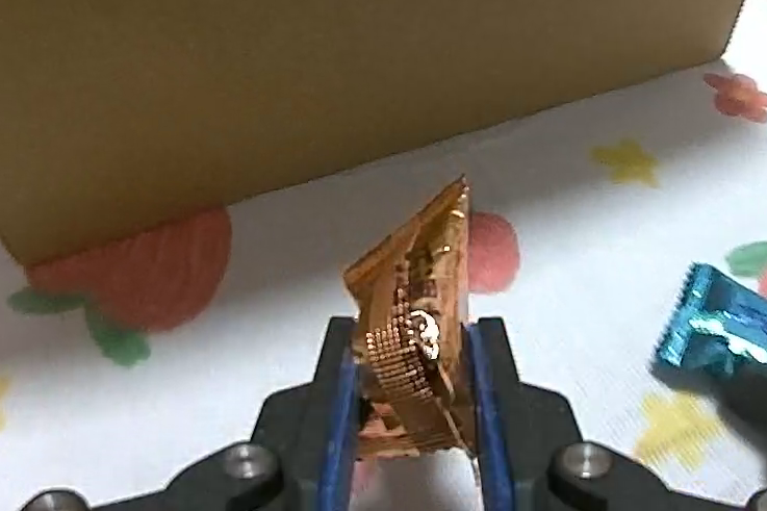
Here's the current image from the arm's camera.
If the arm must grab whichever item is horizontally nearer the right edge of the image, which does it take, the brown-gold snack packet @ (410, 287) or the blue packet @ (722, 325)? the blue packet
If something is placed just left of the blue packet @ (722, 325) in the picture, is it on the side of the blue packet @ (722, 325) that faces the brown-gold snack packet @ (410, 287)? yes
